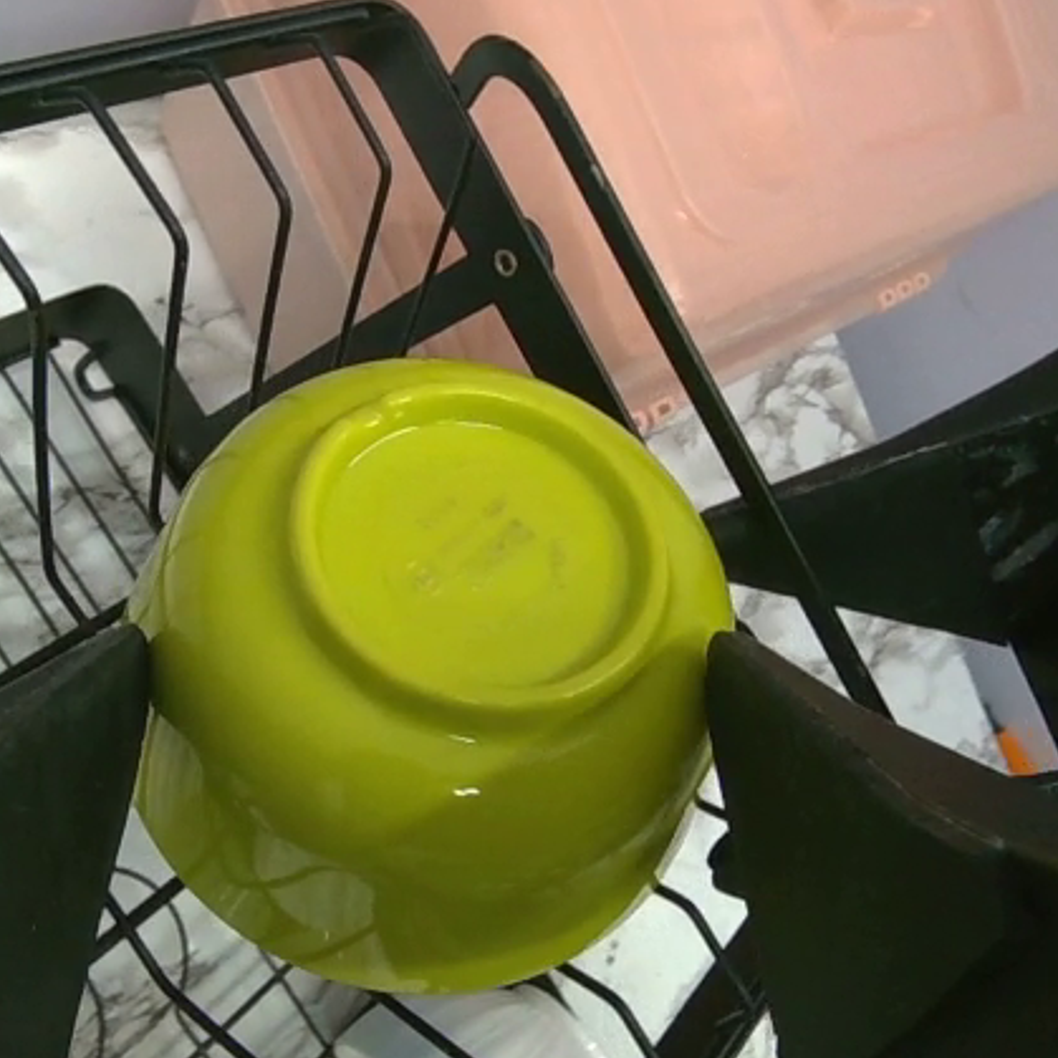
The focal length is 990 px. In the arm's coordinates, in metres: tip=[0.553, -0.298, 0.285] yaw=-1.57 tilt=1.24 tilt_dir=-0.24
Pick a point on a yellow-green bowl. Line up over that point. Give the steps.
Yellow-green bowl: at (430, 604)
Spot straight below the gripper: (425, 652)
Gap right in the image ≈ -0.009 m
Gap up in the image ≈ 0.004 m
Image right, in the arm's axes = (cos(yaw), sin(yaw)) = (cos(-1.57), sin(-1.57)) = (0.001, -1.000)
Image up, in the arm's axes = (-sin(yaw), cos(yaw)) = (1.000, 0.001)
Move = gap right × image right + gap up × image up = -0.009 × (0.001, -1.000) + 0.004 × (1.000, 0.001) = (0.004, 0.009) m
Target = tip + move = (0.553, -0.298) + (0.004, 0.009) = (0.557, -0.289) m
Length of the move = √(0.004² + 0.009²) = 0.010 m
Already lined up (within 0.02 m)? 0.010 < 0.02, so yes
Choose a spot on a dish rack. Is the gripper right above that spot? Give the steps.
Dish rack: at (66, 395)
Spot straight below the gripper: (425, 652)
Gap right in the image ≈ -0.009 m
Gap up in the image ≈ 0.134 m
Image right, in the arm's axes = (cos(yaw), sin(yaw)) = (cos(-1.57), sin(-1.57)) = (0.001, -1.000)
Image up, in the arm's axes = (-sin(yaw), cos(yaw)) = (1.000, 0.001)
Move = gap right × image right + gap up × image up = -0.009 × (0.001, -1.000) + 0.134 × (1.000, 0.001) = (0.134, 0.009) m
Target = tip + move = (0.553, -0.298) + (0.134, 0.009) = (0.687, -0.289) m
Length of the move = √(0.134² + 0.009²) = 0.134 m
Lined up (within 0.02 m)? 0.134 ≥ 0.02, so no
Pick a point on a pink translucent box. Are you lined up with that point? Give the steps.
Pink translucent box: at (811, 92)
Spot straight below the gripper: (425, 652)
Gap right in the image ≈ 0.175 m
Gap up in the image ≈ 0.216 m
Image right, in the arm's axes = (cos(yaw), sin(yaw)) = (cos(-1.57), sin(-1.57)) = (0.001, -1.000)
Image up, in the arm's axes = (-sin(yaw), cos(yaw)) = (1.000, 0.001)
Move = gap right × image right + gap up × image up = 0.175 × (0.001, -1.000) + 0.216 × (1.000, 0.001) = (0.216, -0.175) m
Target = tip + move = (0.553, -0.298) + (0.216, -0.175) = (0.769, -0.473) m
Length of the move = √(0.216² + (-0.175)²) = 0.278 m
Lined up (within 0.02 m)? 0.278 ≥ 0.02, so no
